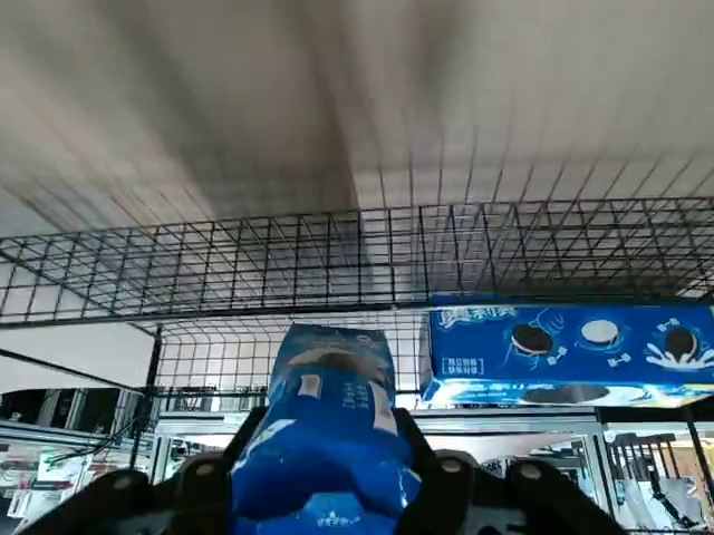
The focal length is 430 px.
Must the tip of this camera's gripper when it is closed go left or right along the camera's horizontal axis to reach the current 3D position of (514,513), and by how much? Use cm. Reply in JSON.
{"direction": "right", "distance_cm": 4.2}

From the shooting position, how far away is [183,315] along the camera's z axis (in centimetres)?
16.9

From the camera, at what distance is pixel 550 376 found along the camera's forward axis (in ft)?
0.797

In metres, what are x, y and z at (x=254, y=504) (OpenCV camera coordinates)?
(-0.024, 0.055, 0.100)

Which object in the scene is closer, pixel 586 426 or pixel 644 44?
pixel 644 44

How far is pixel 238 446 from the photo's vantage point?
0.387 ft

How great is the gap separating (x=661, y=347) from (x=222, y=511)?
260 millimetres

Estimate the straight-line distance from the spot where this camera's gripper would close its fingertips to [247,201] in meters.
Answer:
0.106

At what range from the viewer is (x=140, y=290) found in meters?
0.284

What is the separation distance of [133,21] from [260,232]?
11.3 cm

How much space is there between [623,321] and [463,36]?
0.677 feet

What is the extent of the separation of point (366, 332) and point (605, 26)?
12.4 cm

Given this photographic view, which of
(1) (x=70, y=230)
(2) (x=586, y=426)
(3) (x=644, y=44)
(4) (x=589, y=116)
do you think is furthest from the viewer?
(2) (x=586, y=426)

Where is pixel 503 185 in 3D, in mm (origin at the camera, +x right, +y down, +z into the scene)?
(63, -37, 188)

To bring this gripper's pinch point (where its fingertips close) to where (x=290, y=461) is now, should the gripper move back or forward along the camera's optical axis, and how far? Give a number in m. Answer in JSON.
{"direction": "back", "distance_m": 0.056}

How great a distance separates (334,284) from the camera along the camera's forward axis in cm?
27.4

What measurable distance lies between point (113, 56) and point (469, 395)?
0.246 metres

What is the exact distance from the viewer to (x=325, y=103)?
15.0 centimetres

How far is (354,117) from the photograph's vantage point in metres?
0.155

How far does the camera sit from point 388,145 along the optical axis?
168 mm

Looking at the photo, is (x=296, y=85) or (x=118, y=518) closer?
(x=118, y=518)

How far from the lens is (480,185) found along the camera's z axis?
188 mm

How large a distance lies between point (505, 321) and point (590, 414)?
1.004 meters

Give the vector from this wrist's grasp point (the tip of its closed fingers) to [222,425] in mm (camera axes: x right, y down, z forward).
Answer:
(-367, 377, 1034)

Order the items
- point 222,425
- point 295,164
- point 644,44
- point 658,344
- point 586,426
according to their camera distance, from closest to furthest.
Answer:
point 644,44 → point 295,164 → point 658,344 → point 586,426 → point 222,425

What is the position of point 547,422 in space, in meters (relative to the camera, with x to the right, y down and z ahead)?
(0.469, 0.383, 1.068)

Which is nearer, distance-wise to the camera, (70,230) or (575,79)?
(575,79)
